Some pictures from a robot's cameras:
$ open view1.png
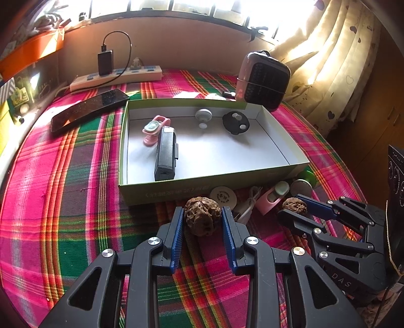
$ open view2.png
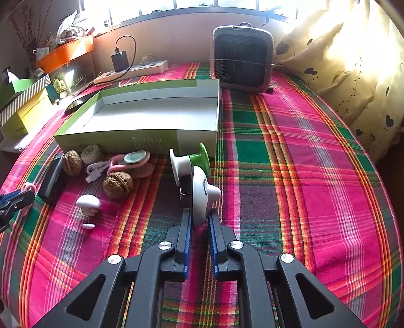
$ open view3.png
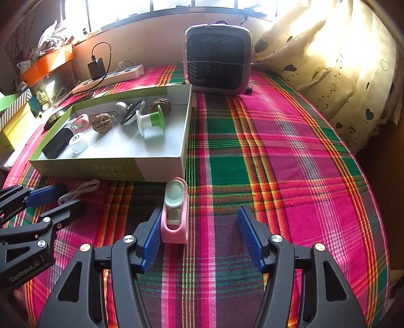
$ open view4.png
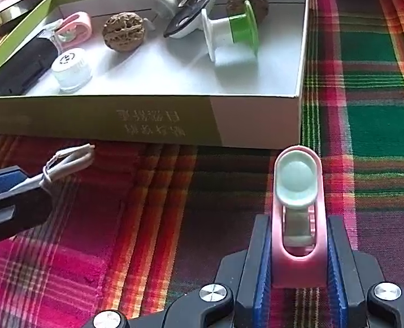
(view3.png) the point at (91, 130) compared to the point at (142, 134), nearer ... The point at (142, 134)
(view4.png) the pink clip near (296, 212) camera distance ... 110 millimeters
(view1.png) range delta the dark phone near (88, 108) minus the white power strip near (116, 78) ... -81 millimeters
